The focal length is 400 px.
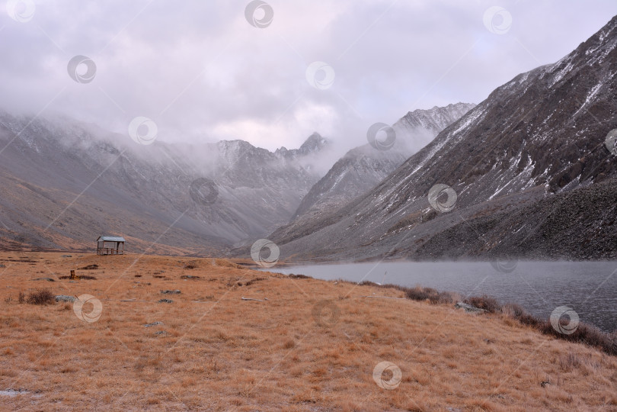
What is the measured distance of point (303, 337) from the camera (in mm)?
19016

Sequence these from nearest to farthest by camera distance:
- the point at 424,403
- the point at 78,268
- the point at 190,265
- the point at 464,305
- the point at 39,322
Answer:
the point at 424,403 < the point at 39,322 < the point at 464,305 < the point at 78,268 < the point at 190,265

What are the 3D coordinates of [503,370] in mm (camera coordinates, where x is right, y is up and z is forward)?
(7328, -6181, 15180)

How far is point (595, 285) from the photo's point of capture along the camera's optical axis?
3984cm

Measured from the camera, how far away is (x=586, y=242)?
66.8m

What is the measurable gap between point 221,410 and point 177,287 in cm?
2612

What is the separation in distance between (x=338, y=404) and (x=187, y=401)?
170 inches

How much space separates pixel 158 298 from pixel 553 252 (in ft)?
226

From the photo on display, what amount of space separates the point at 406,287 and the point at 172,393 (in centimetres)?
3626

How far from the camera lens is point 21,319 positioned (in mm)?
19109

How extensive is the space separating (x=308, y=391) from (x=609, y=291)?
35.9 meters

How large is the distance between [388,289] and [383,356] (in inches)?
934

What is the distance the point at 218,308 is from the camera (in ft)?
83.1

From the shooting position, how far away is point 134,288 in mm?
33250

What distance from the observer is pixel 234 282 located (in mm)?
41781

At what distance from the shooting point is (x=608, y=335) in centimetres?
1992

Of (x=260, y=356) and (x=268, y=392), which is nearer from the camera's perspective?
(x=268, y=392)

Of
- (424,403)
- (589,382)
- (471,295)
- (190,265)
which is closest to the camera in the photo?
(424,403)

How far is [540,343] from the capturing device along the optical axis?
19188 millimetres

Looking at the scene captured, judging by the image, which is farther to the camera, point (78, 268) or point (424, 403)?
point (78, 268)

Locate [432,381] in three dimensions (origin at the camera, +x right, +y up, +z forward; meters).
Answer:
(4.28, -6.04, 13.93)

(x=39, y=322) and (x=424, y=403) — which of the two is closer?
(x=424, y=403)

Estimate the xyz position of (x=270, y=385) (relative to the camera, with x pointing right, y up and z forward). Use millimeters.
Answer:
(-1205, -5732, 12883)
